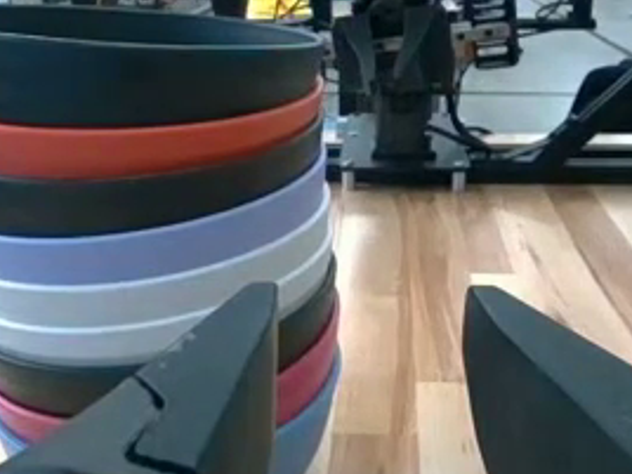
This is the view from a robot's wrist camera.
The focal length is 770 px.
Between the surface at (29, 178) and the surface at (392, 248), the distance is 40.9 cm.
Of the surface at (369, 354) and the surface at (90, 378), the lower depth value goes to the surface at (90, 378).
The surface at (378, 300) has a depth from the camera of 53.5 cm.
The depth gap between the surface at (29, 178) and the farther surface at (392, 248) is 38.0 cm.
